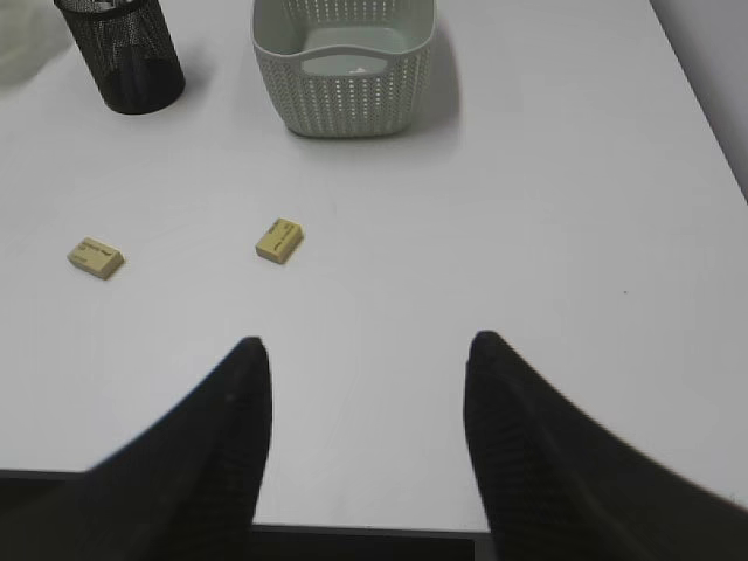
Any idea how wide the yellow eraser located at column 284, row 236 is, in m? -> 0.023
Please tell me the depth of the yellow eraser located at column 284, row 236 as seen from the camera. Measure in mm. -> 418
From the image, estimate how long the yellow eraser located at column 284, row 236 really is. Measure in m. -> 0.033
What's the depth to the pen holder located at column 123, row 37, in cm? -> 47.5
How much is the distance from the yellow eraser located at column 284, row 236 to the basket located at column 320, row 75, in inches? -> 5.0
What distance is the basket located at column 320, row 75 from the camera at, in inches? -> 17.1
